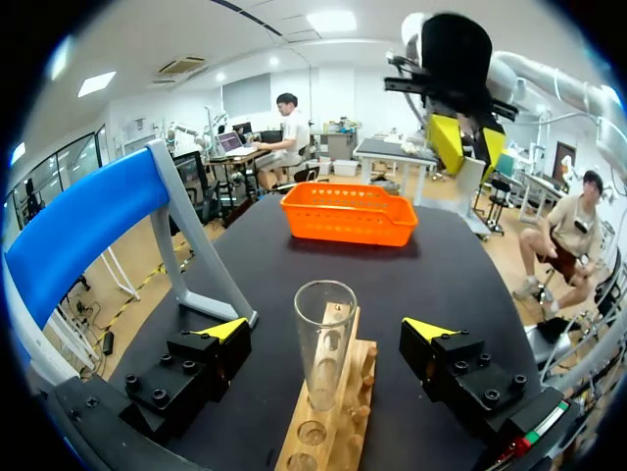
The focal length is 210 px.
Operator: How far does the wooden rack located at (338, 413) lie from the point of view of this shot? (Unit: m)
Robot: 0.17 m
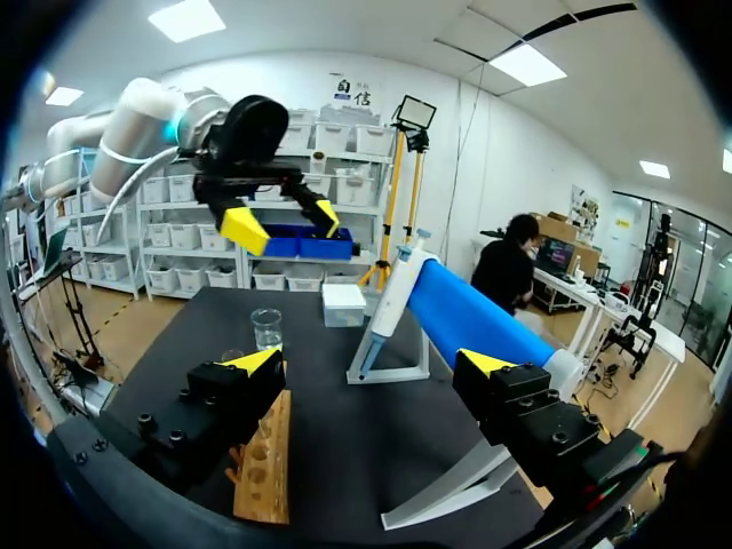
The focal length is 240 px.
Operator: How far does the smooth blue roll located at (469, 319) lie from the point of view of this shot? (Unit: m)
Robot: 0.19 m
